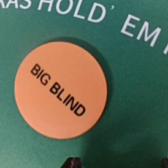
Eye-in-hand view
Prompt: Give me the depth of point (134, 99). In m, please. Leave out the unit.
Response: 0.100

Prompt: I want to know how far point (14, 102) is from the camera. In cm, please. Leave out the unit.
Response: 11.3

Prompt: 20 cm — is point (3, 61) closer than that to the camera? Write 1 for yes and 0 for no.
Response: 1

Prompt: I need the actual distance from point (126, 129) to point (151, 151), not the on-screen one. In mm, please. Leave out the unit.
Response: 18

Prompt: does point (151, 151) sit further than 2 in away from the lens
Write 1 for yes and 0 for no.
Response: 1

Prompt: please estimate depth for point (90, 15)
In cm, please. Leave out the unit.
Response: 10.3

